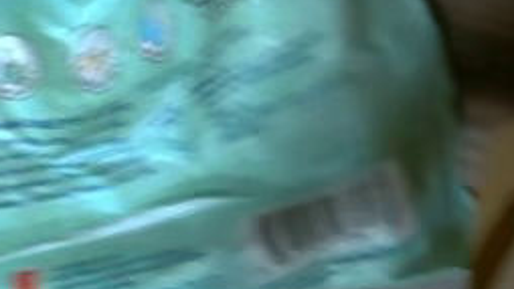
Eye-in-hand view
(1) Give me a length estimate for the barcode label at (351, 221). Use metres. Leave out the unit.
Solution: 0.027
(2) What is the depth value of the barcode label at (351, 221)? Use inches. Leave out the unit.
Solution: 4.4
